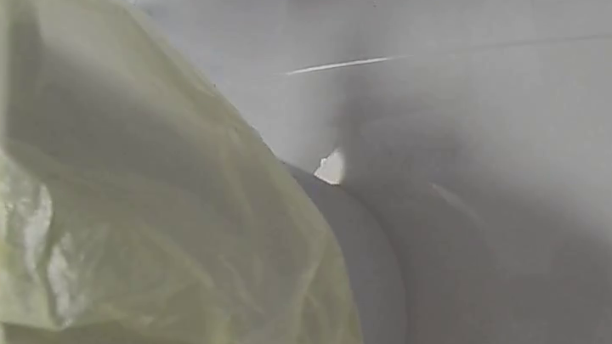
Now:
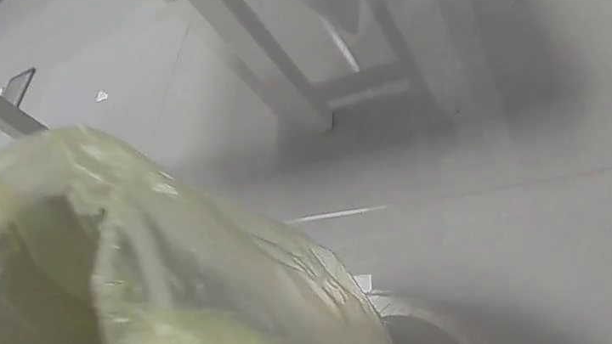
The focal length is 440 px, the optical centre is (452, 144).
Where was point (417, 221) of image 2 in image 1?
[441, 70]
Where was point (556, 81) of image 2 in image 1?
out of view
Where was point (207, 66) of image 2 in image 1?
out of view
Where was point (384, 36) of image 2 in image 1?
out of view
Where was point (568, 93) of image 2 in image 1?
out of view
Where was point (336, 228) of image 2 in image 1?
[341, 76]
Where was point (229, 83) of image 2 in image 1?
out of view
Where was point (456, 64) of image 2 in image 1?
out of view
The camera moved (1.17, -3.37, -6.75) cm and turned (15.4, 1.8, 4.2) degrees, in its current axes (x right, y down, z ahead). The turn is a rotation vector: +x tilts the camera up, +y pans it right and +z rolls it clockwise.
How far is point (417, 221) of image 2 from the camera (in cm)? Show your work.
Match in image 1: (441, 70)
Lens distortion: small
Corrected for the turn = (441, 70) rotated by (-15.4, -1.8, -4.2) degrees = (426, 190)
Parallax in y = 190 - 221 = -31 px
Pixels from centre = 190 - 144 = 46 px
Depth = (focal length × move down - pixels from centre × move ahead) / parallax = (440 × (-3.37) - 46 × (-6.75)) / (-31) = (-1482.8 - (-310.5)) / (-31) = -1172.3 / (-31) = 37.8 cm
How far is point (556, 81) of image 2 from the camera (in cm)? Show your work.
Match in image 1: out of view, so can't triangulate
Depth ≈ 40.6 cm
